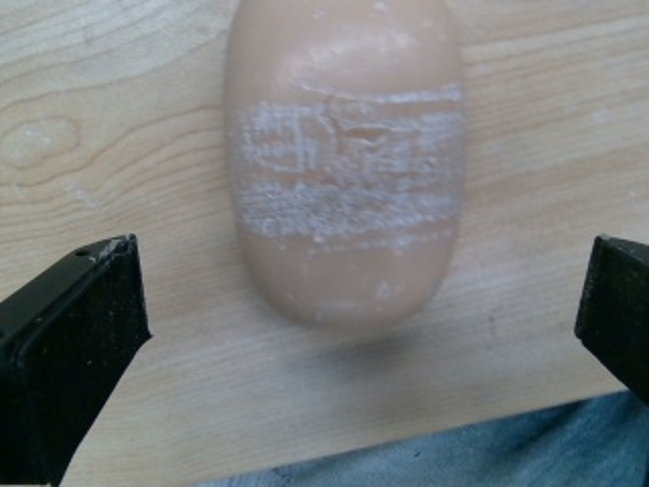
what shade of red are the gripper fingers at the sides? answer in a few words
they're black, not red
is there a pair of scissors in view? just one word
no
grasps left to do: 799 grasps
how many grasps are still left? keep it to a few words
799 grasps
What is the distance between the camera and the soap at x=345, y=163? Round it. Write numbers in words.
ten centimetres
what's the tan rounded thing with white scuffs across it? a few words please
looks like a bar of soap
